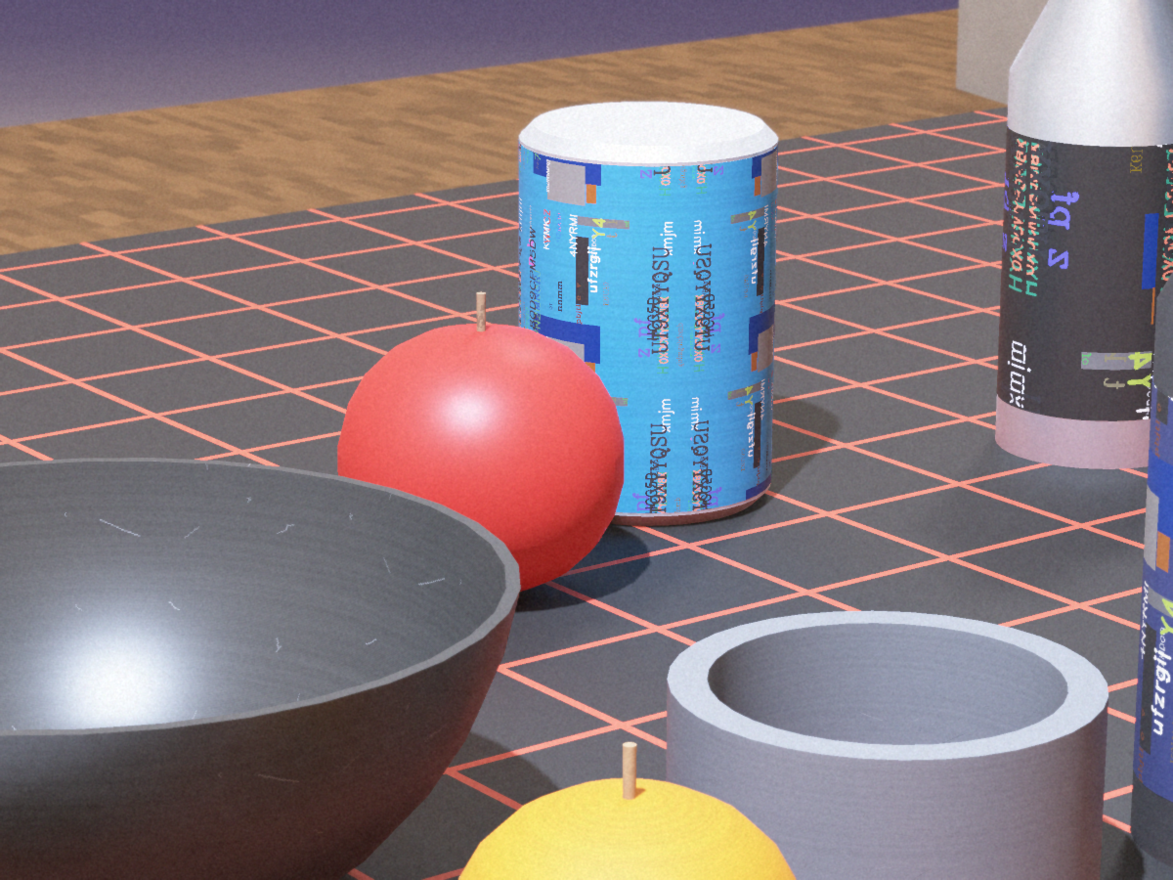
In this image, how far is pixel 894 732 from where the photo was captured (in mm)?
805

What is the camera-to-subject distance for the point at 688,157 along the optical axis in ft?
3.27

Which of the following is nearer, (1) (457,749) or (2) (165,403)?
(1) (457,749)

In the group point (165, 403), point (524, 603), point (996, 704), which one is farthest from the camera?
point (165, 403)

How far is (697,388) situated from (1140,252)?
14.9cm

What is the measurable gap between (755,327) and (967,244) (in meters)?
0.37

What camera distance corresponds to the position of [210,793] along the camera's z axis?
681 mm

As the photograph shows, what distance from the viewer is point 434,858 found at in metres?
0.79

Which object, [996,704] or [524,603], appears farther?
[524,603]

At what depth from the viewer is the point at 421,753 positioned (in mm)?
717

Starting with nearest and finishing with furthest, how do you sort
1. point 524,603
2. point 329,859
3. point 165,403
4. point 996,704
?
point 329,859 < point 996,704 < point 524,603 < point 165,403

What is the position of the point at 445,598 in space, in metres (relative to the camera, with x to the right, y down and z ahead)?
(-0.031, 0.035, 0.798)

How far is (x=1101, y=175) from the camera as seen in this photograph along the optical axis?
1062 millimetres

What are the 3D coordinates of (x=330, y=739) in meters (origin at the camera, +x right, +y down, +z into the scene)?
(-0.049, 0.057, 0.690)

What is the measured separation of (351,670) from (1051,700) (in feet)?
0.52

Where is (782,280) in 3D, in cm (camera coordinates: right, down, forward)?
(7.2, -5.8, 132.0)

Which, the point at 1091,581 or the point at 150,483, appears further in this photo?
the point at 1091,581

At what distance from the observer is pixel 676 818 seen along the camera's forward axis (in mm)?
649

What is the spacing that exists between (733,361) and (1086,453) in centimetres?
13.0

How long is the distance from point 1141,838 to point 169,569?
0.757 ft

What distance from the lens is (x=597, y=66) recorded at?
619.3 cm

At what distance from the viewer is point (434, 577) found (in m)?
0.80

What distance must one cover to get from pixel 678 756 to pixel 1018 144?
0.38 metres
